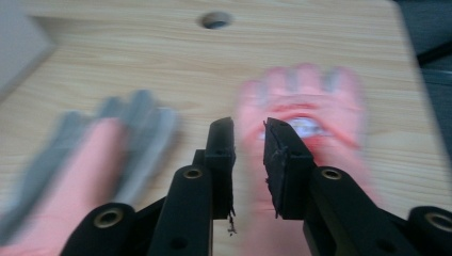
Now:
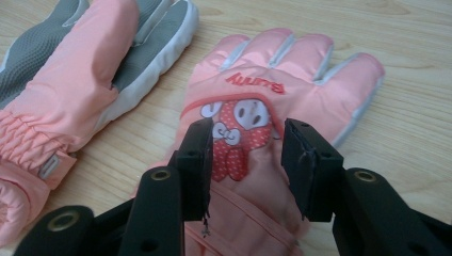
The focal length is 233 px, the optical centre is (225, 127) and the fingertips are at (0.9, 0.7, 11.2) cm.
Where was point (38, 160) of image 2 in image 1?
out of view
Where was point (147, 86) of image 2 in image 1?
[143, 191]
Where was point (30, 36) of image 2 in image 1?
[37, 166]
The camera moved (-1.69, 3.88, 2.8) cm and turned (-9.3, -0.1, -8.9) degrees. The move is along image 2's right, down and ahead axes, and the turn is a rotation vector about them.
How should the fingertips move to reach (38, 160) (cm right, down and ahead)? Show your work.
Same point in image 1: out of view, so can't triangulate
Depth ≈ 12.1 cm
Right of the camera = (x - centre x) * depth / focal length = (38 - 225) * 12.1 / 233 = -9.7 cm
Down from the camera = (y - centre y) * depth / focal length = (160 - 127) * 12.1 / 233 = 1.7 cm
From the fingertips = (right, down, depth) - fingertips = (-9.7, 1.7, 12.1) - (0.9, 0.7, 11.2) = (-10.6, 1.0, 0.9) cm
Between the fingers? no
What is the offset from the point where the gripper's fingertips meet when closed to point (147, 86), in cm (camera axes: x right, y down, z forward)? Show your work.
Same point in image 1: (143, 191)
Lens distortion: small
Corrected for the turn = (143, 191) rotated by (9.3, 0.1, 8.9) degrees = (140, 139)
Parallax in y = 139 - 86 = 53 px
Pixels from centre = 139 - 127 = 12 px
Depth = (focal length * move down - pixels from centre * move ahead) / parallax = (233 * 3.88 - 12 * 2.8) / 53 = (904.04 - 33.6) / 53 = 870.44 / 53 = 16.4 cm
Right of the camera = (x - centre x) * depth / focal length = (147 - 225) * 16.4 / 233 = -5.5 cm
Down from the camera = (y - centre y) * depth / focal length = (86 - 127) * 16.4 / 233 = -2.9 cm
From the fingertips = (right, down, depth) - fingertips = (-5.5, -2.9, 16.4) - (0.9, 0.7, 11.2) = (-6.4, -3.6, 5.2) cm
Between the fingers? no
